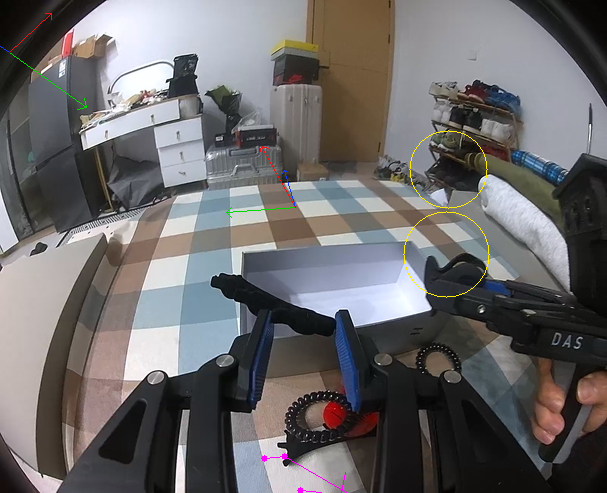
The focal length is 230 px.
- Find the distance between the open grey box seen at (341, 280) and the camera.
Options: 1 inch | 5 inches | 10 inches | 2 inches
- 10 inches
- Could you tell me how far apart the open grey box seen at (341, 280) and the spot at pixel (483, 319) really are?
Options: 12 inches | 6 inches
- 6 inches
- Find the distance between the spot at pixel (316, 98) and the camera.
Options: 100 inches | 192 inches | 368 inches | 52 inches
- 52 inches
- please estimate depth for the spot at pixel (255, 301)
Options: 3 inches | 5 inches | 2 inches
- 5 inches
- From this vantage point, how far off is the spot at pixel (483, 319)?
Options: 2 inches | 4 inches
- 4 inches
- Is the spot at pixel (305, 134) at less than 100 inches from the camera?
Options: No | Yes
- Yes
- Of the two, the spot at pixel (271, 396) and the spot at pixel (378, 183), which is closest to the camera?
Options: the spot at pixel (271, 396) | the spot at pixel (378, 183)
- the spot at pixel (271, 396)
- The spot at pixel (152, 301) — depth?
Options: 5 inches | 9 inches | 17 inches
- 9 inches
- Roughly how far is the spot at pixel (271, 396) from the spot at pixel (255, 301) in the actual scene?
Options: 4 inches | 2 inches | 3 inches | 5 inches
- 4 inches
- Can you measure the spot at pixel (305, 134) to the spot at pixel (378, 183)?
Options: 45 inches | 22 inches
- 45 inches
